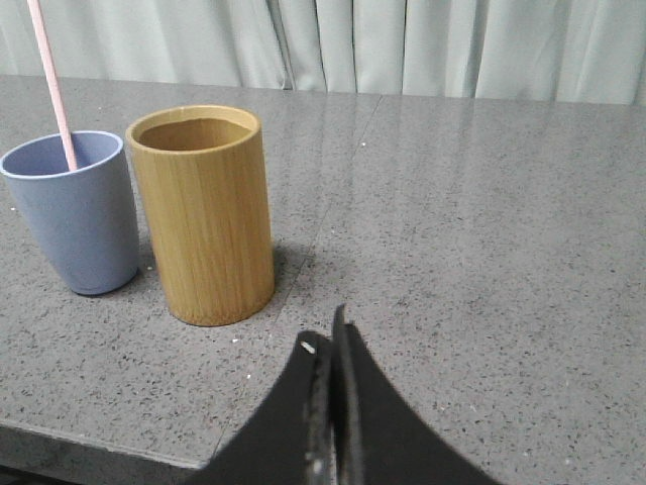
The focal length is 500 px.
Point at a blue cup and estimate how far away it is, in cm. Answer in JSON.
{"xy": [79, 214], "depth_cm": 33.1}
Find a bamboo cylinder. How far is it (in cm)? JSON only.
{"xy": [198, 159], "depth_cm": 28.0}
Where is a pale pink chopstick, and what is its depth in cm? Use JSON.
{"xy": [66, 140], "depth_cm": 36.6}
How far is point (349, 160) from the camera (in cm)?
57.5
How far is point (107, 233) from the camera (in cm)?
35.0
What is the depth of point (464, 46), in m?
0.724
